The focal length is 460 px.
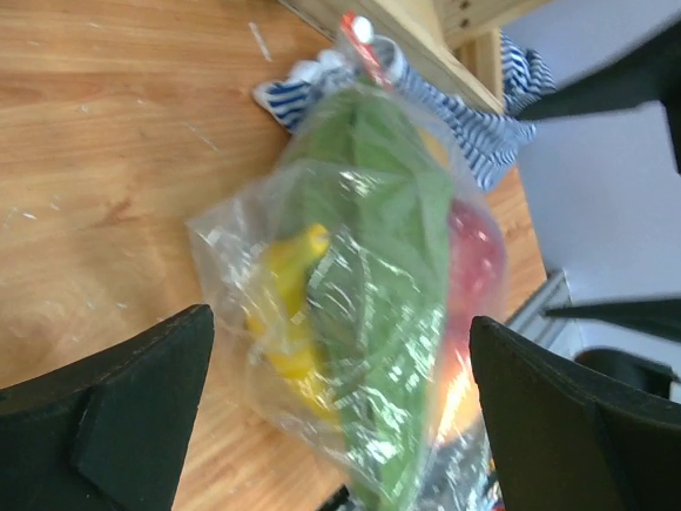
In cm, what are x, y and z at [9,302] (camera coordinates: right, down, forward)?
(-13.6, 1.9, 18.6)

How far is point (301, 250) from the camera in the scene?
205 mm

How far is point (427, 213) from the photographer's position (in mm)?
231

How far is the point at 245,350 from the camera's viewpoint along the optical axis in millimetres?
204

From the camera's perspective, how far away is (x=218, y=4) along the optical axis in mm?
288

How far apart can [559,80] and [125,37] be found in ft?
1.801

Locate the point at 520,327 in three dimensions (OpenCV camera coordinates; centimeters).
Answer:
(21.0, 8.4, 53.1)

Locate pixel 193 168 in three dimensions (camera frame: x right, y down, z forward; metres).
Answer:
(-0.082, -0.048, 0.257)

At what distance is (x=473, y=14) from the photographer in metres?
0.470

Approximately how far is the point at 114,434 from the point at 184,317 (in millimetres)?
48

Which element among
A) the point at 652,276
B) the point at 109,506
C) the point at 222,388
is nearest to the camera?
the point at 109,506

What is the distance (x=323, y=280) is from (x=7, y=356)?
13.3 cm

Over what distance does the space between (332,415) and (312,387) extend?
0.064 ft

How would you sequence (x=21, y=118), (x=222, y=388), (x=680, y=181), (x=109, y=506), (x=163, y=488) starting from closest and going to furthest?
(x=109, y=506) → (x=163, y=488) → (x=21, y=118) → (x=222, y=388) → (x=680, y=181)

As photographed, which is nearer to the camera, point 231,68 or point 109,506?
point 109,506

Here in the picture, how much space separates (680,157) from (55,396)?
0.260m

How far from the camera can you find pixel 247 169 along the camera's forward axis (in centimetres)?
28.4

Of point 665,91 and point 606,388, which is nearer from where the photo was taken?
point 606,388

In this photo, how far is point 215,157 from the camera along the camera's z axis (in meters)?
0.268

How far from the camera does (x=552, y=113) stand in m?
0.209

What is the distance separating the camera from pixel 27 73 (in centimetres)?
20.4

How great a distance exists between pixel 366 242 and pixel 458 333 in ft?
0.329

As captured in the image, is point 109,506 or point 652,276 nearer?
point 109,506
